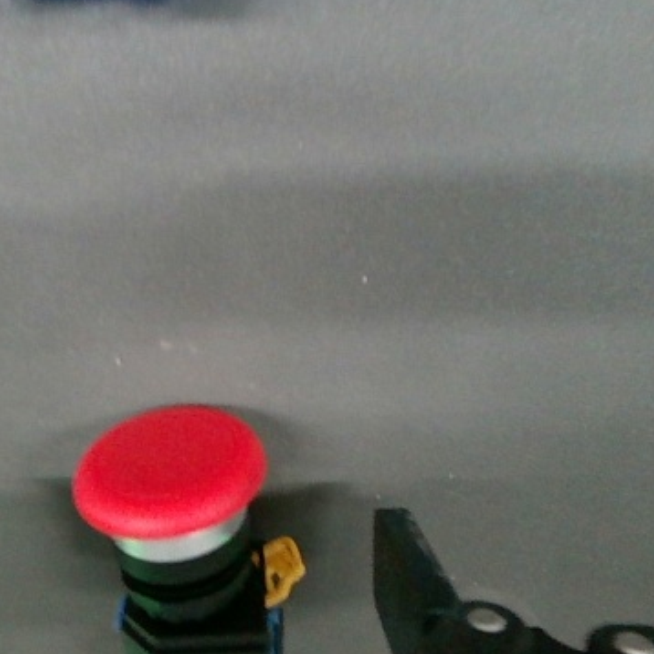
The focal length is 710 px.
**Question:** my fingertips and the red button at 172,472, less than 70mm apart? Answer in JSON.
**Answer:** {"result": true}

